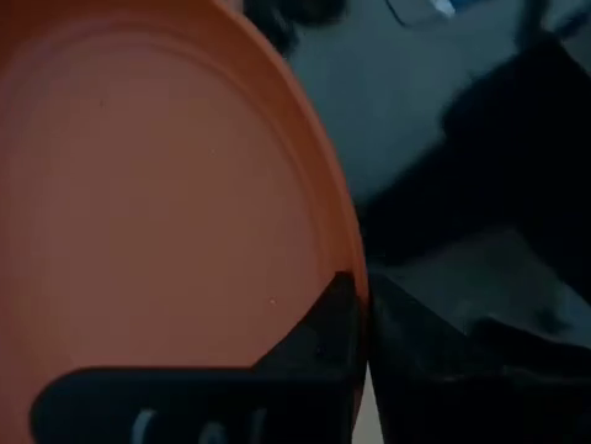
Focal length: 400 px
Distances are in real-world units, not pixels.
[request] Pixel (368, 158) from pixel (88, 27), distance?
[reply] about 24.3 centimeters
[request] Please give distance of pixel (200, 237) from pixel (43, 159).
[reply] about 7.6 centimeters
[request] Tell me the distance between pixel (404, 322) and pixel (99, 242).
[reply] about 12.6 centimeters
